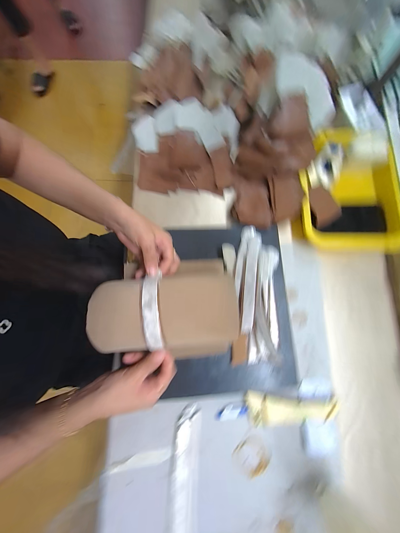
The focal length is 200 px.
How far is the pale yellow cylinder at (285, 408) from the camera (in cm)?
33.8
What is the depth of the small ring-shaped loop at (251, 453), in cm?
33.7
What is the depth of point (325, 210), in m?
0.417
